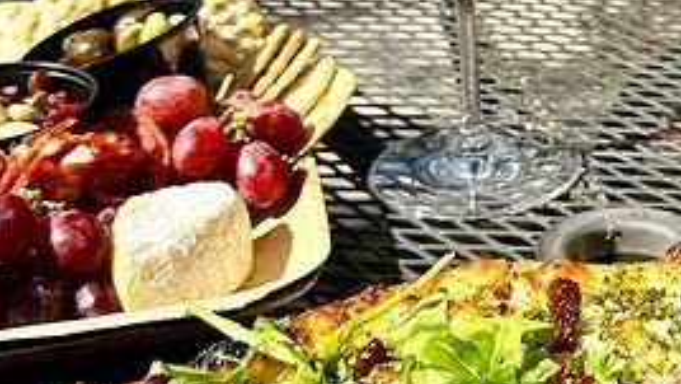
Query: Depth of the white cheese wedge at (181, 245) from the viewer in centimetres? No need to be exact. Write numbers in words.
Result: fifty-eight centimetres
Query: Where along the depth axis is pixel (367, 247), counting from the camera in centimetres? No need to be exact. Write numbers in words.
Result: sixty-four centimetres
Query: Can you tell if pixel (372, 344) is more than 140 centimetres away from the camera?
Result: nope
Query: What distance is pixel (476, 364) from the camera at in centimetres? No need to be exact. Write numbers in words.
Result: fifty-four centimetres
